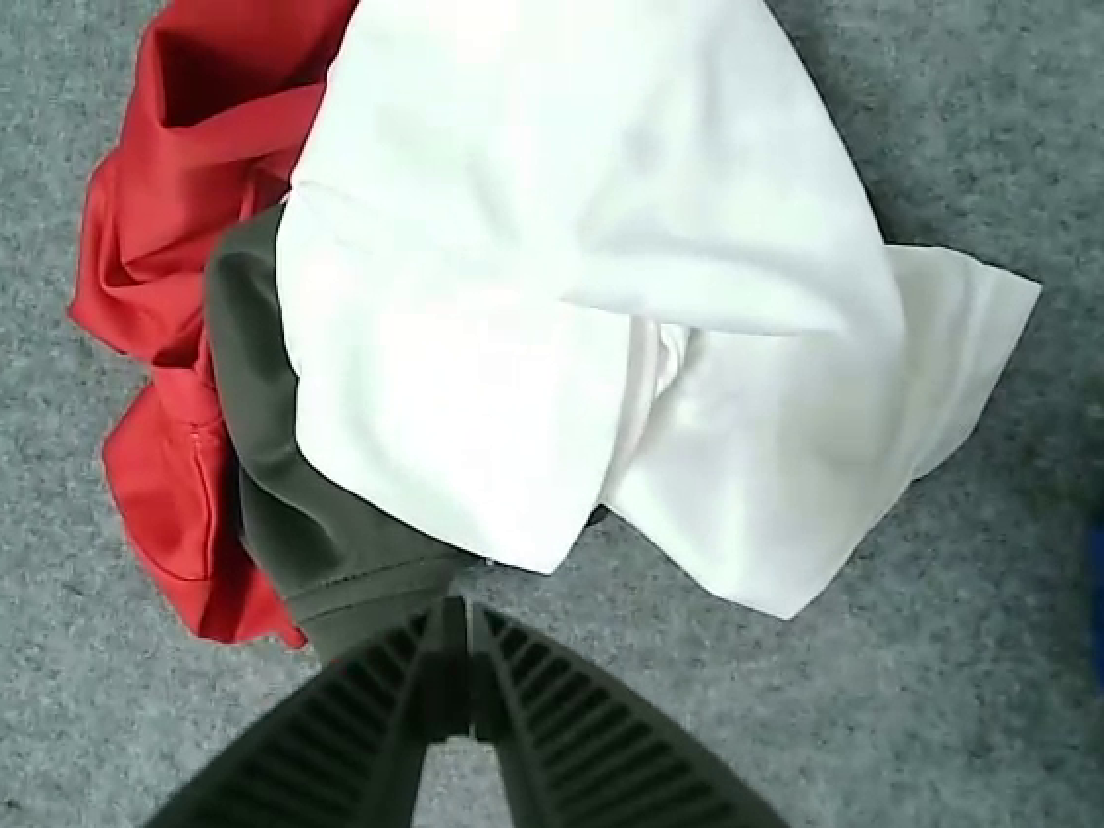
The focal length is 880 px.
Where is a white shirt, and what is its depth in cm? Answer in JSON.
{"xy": [542, 295], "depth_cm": 18.8}
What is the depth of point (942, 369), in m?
0.242
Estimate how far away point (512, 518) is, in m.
0.222
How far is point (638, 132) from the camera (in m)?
0.184
